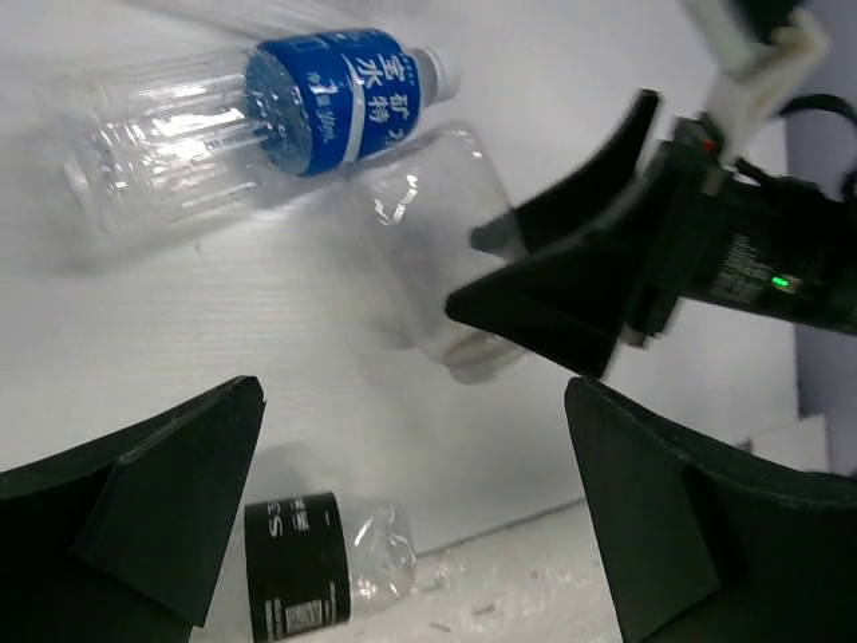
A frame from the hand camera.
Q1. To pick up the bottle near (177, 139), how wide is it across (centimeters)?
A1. Roughly 8.0 centimeters.

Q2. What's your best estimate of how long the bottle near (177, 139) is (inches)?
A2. 8.0 inches end to end.

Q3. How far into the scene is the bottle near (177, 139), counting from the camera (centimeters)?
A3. I'd say 25.4 centimeters.

